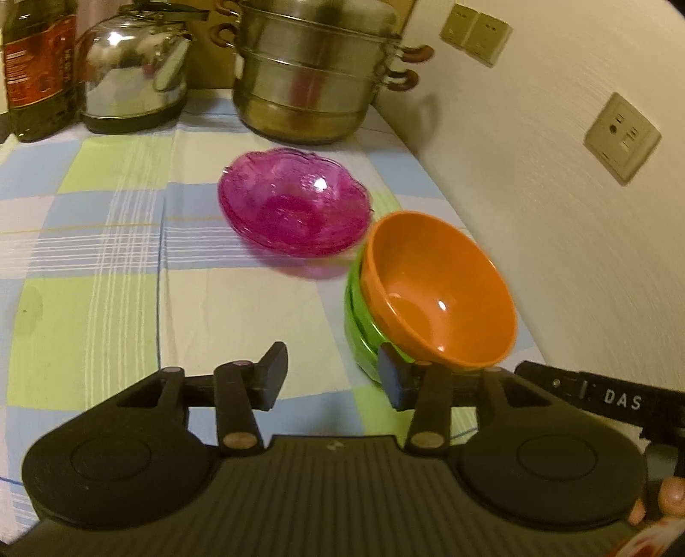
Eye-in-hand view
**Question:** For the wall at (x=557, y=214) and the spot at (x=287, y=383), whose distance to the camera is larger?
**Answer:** The wall at (x=557, y=214).

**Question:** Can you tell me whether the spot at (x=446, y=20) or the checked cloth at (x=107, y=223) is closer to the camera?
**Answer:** The checked cloth at (x=107, y=223).

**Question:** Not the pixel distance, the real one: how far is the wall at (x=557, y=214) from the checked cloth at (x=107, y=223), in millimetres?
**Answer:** Approximately 593 millimetres.

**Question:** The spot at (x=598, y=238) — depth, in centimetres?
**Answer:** Approximately 30.2 centimetres.

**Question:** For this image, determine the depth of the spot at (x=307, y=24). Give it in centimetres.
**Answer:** Approximately 35.0 centimetres.

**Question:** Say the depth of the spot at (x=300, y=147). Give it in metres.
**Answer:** Approximately 0.524 metres.

